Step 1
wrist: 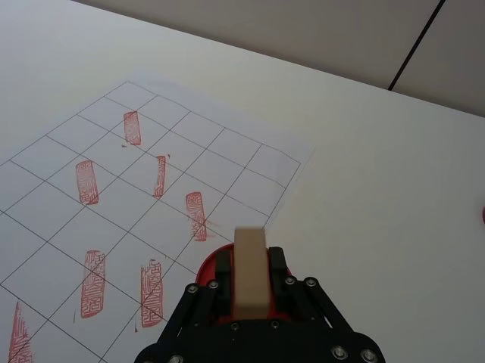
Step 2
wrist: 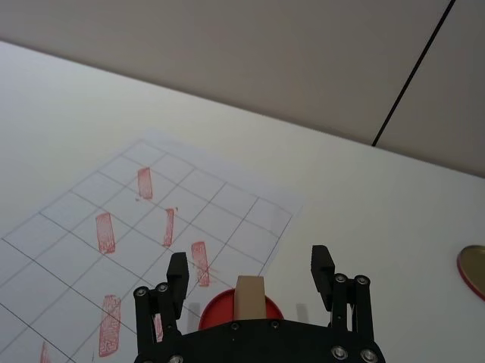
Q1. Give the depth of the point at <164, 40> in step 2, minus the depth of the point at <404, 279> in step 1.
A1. 0.186 meters

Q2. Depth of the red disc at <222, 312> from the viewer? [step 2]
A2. approximately 0.231 meters

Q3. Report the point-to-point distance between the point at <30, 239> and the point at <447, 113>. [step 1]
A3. approximately 0.438 meters

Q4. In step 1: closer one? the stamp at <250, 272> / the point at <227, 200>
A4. the stamp at <250, 272>

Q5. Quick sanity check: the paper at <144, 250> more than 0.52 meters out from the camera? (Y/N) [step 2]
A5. N

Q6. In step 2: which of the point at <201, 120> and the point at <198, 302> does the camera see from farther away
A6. the point at <201, 120>

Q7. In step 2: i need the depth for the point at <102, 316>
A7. approximately 0.224 meters

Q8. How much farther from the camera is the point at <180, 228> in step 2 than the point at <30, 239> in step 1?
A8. 0.080 meters

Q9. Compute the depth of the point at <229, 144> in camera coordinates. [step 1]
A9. approximately 0.283 meters

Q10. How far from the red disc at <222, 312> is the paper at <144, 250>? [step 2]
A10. approximately 0.090 meters

